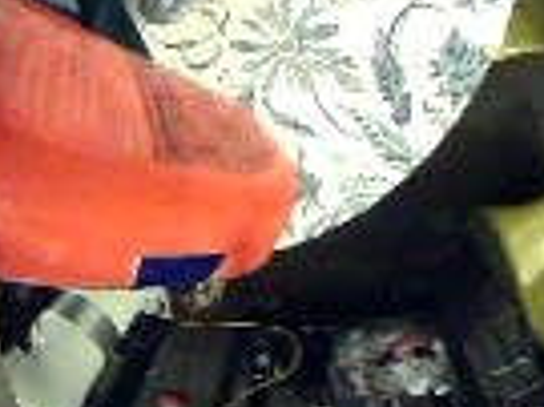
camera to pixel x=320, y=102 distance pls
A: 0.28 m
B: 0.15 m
A
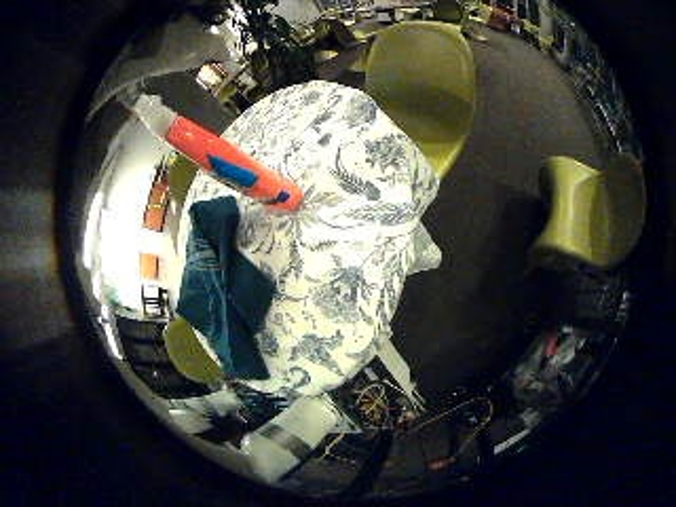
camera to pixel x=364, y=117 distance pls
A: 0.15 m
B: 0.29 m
B
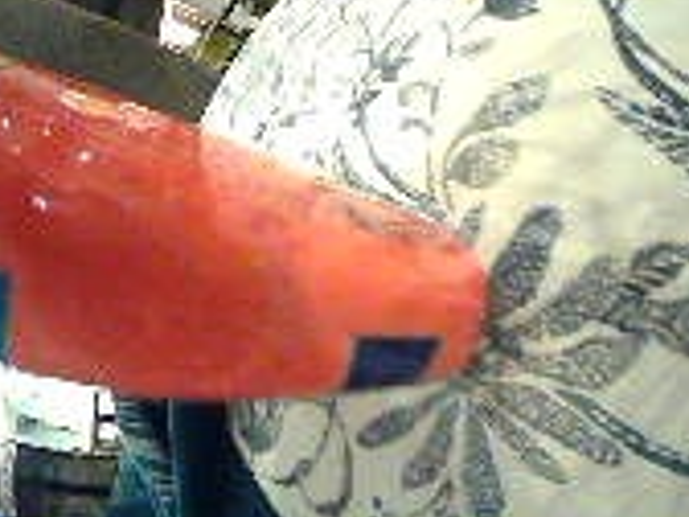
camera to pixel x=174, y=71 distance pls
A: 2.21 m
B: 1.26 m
B
